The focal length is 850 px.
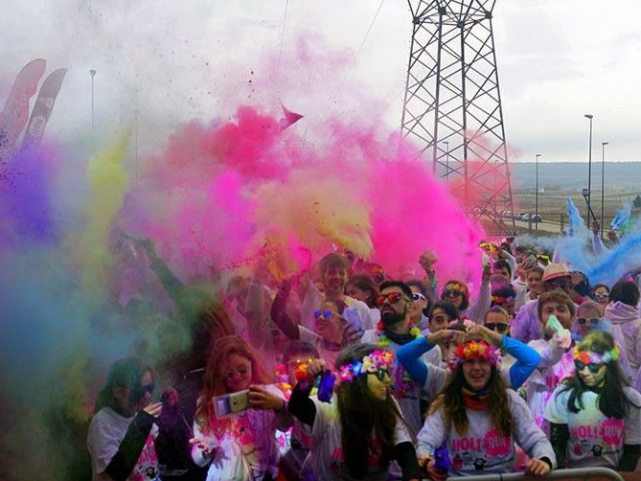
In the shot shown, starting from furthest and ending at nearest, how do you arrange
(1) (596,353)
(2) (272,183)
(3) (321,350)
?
(2) (272,183) > (3) (321,350) > (1) (596,353)

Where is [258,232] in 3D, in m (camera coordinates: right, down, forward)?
(-0.49, -0.06, 6.64)

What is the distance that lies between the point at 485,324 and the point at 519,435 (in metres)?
1.78

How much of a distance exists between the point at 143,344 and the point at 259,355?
2.48 feet

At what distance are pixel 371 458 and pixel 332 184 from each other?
4111mm

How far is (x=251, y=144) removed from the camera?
6848 millimetres

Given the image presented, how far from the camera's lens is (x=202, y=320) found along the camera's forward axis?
5631 mm

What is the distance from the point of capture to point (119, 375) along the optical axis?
4.49 metres

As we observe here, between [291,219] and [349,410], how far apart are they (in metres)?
3.10

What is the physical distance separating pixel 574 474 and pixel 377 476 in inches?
38.1

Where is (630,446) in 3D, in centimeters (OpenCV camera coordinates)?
(175, 116, 477)

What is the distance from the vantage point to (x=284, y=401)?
166 inches

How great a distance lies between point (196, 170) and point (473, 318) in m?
2.91

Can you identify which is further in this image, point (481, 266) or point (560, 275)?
point (481, 266)

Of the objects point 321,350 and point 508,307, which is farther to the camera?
point 508,307

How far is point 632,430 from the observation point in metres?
4.75

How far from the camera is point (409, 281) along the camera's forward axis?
7211mm

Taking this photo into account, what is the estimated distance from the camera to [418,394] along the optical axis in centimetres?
491

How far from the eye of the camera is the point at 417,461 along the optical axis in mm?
4011

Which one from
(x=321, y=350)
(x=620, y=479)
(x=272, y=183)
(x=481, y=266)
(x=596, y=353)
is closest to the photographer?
(x=620, y=479)

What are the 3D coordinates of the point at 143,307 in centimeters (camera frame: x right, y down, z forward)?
(-116, 43, 552)

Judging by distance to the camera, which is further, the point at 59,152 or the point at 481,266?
the point at 481,266

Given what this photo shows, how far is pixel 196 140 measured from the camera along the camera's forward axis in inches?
257
